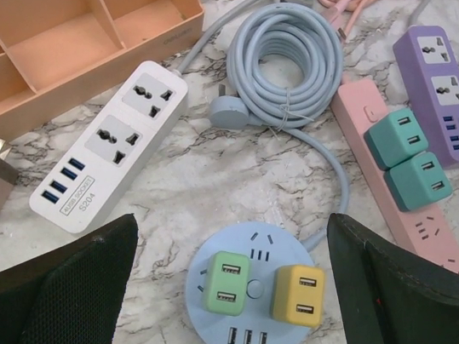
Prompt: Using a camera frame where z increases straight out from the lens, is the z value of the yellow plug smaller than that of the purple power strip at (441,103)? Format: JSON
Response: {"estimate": "yes"}

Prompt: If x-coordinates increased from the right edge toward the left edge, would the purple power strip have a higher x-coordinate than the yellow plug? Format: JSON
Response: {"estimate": "no"}

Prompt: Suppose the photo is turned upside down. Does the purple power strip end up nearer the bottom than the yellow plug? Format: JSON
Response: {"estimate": "yes"}

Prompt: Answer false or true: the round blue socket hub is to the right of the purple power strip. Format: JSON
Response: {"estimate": "false"}

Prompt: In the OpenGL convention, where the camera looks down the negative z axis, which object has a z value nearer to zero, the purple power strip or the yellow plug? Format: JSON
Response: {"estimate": "the yellow plug"}

